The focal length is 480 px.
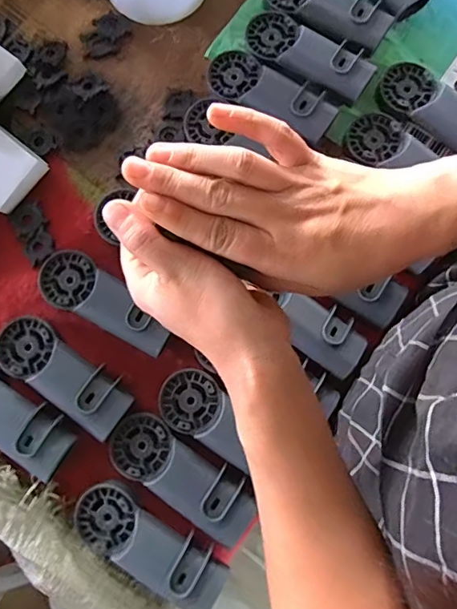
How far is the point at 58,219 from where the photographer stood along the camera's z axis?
553 millimetres

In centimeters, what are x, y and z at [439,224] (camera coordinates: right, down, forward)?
(11.3, -4.3, 25.8)

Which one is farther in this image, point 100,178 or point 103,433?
point 100,178

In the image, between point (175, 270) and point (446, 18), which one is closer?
point (175, 270)

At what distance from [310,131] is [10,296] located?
39.9 cm

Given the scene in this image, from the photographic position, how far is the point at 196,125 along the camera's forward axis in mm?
557

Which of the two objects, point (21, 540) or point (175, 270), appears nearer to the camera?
point (175, 270)

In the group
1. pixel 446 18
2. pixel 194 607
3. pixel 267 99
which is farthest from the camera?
pixel 446 18

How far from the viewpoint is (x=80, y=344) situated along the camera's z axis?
1.774 feet

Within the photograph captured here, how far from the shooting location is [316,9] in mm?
556

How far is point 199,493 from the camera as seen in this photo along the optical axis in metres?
0.499

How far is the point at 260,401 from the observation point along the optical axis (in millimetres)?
255

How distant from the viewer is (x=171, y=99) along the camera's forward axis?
0.572 metres

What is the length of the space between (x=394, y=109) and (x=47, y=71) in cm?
42.7

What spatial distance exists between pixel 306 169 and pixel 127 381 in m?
0.349

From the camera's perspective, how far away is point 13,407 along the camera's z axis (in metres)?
0.511

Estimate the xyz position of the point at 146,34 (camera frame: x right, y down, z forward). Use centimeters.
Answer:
(-10.5, -34.6, 58.4)

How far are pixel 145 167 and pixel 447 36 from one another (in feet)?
1.827

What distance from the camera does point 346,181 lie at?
0.850 ft

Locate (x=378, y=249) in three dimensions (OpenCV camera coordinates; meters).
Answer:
(0.079, -0.030, 0.256)

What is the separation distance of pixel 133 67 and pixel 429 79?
1.186 ft

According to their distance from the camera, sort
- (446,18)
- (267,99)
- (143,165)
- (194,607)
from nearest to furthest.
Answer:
(143,165), (194,607), (267,99), (446,18)

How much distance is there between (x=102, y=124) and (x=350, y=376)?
41.7 centimetres
